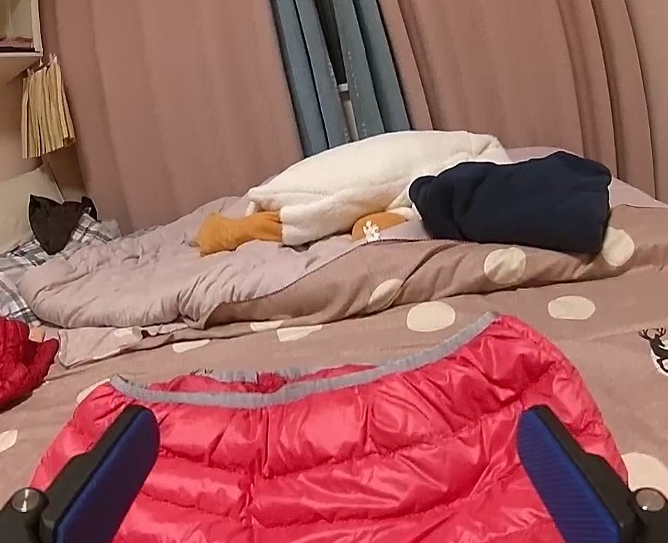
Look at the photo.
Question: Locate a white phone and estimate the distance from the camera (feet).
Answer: no white phone in view

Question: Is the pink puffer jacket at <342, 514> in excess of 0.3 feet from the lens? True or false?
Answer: true

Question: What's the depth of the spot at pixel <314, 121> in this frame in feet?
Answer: 4.5 feet

